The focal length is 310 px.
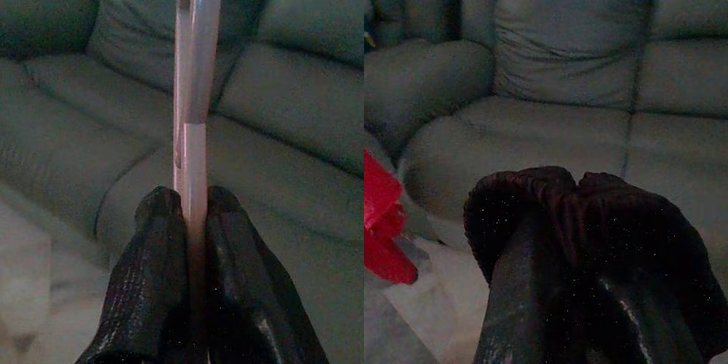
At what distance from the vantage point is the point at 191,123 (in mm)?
82

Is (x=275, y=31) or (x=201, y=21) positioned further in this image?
(x=275, y=31)

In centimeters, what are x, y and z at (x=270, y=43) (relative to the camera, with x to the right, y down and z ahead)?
(24.9, -39.3, 87.5)

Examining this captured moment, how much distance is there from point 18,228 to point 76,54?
58.9 cm

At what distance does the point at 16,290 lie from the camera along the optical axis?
2.632 ft

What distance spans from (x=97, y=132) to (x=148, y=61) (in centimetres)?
35.6

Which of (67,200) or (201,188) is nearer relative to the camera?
(201,188)

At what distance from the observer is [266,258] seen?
0.214ft

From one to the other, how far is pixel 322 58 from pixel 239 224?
918mm

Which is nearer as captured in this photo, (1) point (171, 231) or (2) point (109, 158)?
(1) point (171, 231)

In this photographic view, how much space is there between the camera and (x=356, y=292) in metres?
0.50

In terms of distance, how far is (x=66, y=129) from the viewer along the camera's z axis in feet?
2.13

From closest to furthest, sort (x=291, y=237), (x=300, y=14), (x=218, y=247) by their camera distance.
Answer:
1. (x=218, y=247)
2. (x=291, y=237)
3. (x=300, y=14)

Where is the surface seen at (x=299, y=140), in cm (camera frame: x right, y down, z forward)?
(31.9, -11.4, 84.8)

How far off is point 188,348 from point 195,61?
0.07 m

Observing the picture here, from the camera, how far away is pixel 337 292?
49.7 centimetres

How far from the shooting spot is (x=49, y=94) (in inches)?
29.97

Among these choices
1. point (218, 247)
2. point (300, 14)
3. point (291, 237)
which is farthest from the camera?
point (300, 14)

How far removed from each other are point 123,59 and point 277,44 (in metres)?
0.45

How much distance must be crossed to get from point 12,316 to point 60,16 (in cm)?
86.6

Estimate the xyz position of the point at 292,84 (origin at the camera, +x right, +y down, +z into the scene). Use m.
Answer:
(0.299, -0.266, 0.847)

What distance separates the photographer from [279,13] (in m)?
0.84

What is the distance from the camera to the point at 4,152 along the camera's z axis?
63.5 centimetres
